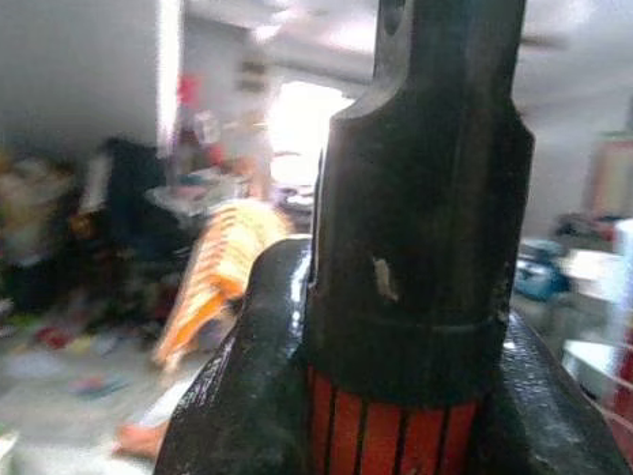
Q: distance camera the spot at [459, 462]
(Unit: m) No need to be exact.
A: 0.06 metres, roughly.
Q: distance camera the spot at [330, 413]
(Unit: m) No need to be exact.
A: 0.06 metres, roughly.
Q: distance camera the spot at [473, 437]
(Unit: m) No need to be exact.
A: 0.06 metres, roughly.
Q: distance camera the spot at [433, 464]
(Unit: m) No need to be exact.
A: 0.06 metres, roughly.
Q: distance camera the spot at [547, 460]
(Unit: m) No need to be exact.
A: 0.05 metres, roughly.
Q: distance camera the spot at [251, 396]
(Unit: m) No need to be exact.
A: 0.06 metres, roughly.
